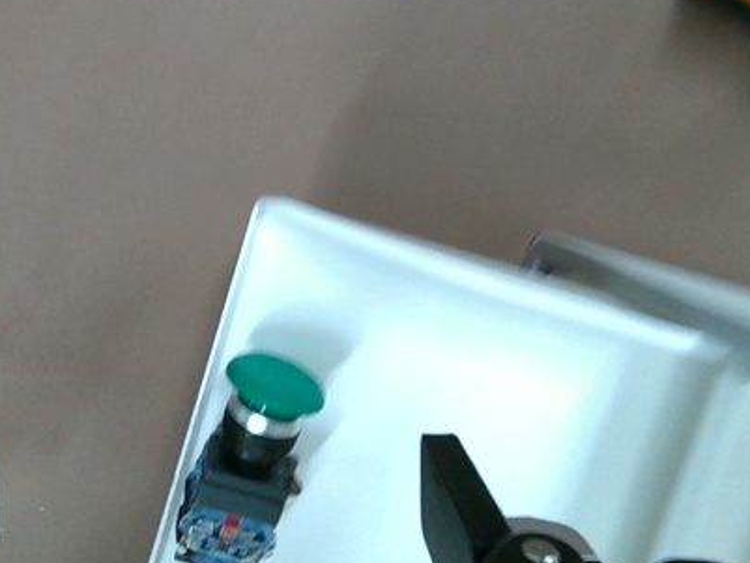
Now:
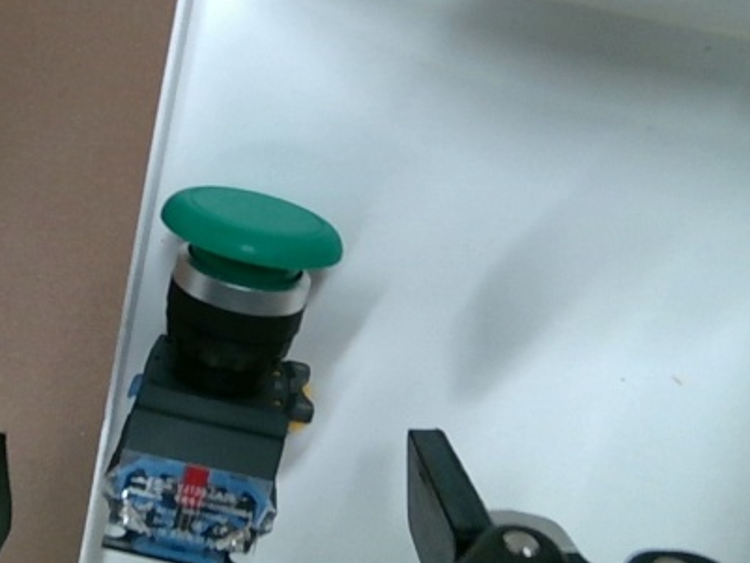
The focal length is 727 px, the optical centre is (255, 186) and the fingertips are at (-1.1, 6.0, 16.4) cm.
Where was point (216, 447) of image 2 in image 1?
[245, 505]
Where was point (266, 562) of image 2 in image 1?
out of view
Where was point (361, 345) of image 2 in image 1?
[328, 447]
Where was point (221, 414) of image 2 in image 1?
[250, 487]
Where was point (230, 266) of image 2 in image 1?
[261, 406]
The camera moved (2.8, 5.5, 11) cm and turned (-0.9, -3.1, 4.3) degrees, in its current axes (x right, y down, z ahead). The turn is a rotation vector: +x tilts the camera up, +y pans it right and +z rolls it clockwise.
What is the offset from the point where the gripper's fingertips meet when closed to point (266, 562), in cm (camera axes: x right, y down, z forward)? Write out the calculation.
Match in image 1: out of view, so can't triangulate
Estimated depth ≈ 20.5 cm
Right of the camera = (x - centre x) * depth / focal length = (266 - 255) * 20.5 / 727 = 0.3 cm
Down from the camera = (y - centre y) * depth / focal length = (562 - 186) * 20.5 / 727 = 10.6 cm
Offset = (right, down, depth) - fingertips = (0.3, 10.6, 20.5) - (-1.1, 6.0, 16.4) = (1.4, 4.6, 4.1) cm
Between the fingers? no
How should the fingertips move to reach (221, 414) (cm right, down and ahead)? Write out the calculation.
Match in image 1: (250, 487)
Lens distortion: small
Without the rotation = (250, 487) rotated by (0.9, 3.1, -4.3) degrees = (311, 472)
Parallax in x = 311 - 221 = 90 px
Pixels from centre = 311 - 255 = 56 px
Depth = (focal length * move right - pixels from centre * move ahead) / parallax = (727 * 2.8 - 56 * 11) / 90 = (2035.6 - 616) / 90 = 1419.6 / 90 = 15.8 cm
Right of the camera = (x - centre x) * depth / focal length = (221 - 255) * 15.8 / 727 = -0.7 cm
Down from the camera = (y - centre y) * depth / focal length = (414 - 186) * 15.8 / 727 = 5.0 cm
Offset = (right, down, depth) - fingertips = (-0.7, 5.0, 15.8) - (-1.1, 6.0, 16.4) = (0.4, -1.0, -0.6) cm
Between the fingers? maybe
